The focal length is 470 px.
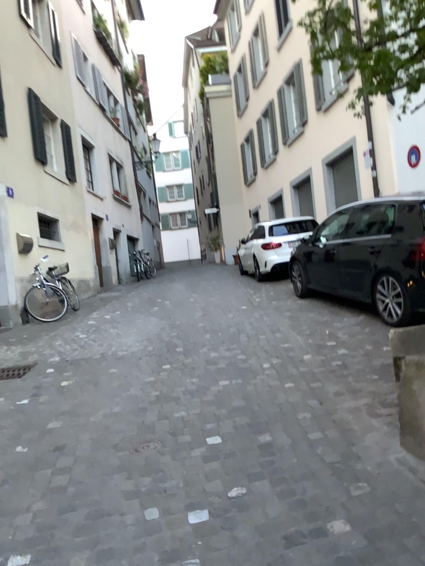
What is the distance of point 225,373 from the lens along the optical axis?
3.89 m

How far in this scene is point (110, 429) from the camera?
120 inches

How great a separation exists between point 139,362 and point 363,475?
273cm

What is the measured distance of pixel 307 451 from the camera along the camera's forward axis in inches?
96.3

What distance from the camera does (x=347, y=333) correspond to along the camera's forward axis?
4.49m

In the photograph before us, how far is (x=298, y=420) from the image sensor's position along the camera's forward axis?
282 cm

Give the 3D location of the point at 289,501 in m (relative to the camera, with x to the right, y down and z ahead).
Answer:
(0.34, 0.99, 2.06)

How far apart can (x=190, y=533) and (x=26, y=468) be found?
3.94ft

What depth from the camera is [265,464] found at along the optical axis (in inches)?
93.4

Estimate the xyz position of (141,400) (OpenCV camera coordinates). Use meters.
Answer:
(-0.52, 0.92, 3.51)

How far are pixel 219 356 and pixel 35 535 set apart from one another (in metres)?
2.54

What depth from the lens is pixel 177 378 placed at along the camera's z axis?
393 centimetres

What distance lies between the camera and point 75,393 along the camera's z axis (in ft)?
12.5

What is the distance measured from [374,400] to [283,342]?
5.42ft

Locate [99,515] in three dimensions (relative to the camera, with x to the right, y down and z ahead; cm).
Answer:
(-51, 109, 215)

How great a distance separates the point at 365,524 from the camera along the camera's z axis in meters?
1.86

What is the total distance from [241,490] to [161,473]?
466mm
